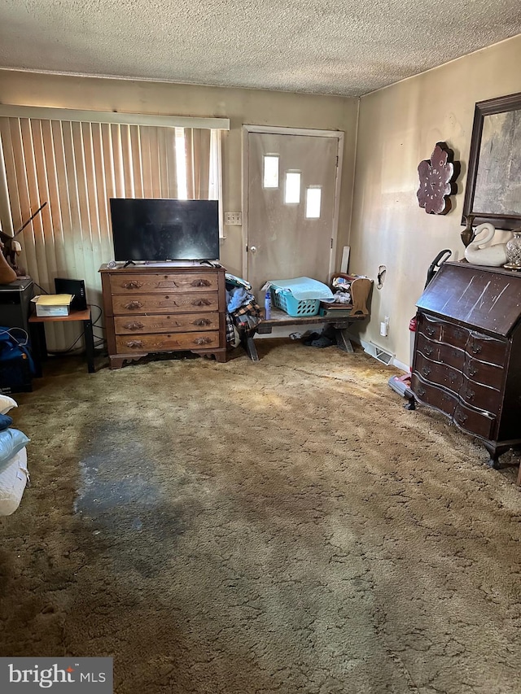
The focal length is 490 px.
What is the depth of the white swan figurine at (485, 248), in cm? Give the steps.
Edges: (487, 222), (487, 267)
True size ≈ 26.1 cm
Apparent size = 267 − 222 = 45 px
Depth = focal length × true size / apparent size = 490 × 26.1 / 45 = 284.2 cm
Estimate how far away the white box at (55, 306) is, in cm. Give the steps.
Edges: (32, 299), (72, 299)
True size ≈ 31.4 cm
Apparent size = 72 − 32 = 40 px
Depth = focal length × true size / apparent size = 490 × 31.4 / 40 = 384.6 cm
